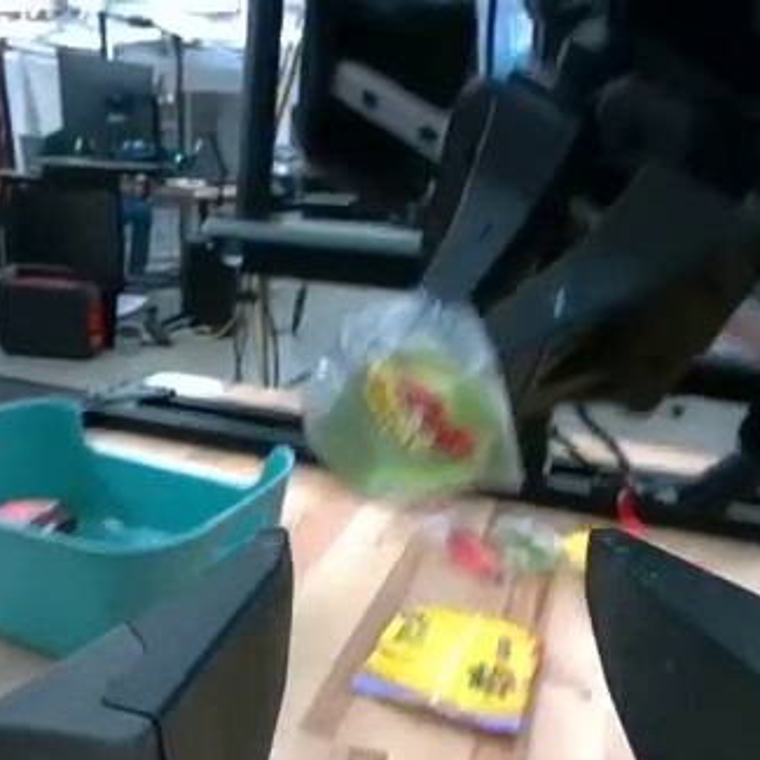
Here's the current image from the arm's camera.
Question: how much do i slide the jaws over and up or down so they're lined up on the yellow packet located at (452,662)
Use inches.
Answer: 1.1 inches right, 7.0 inches down

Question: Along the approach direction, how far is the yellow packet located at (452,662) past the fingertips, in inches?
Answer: Around 8.3 inches

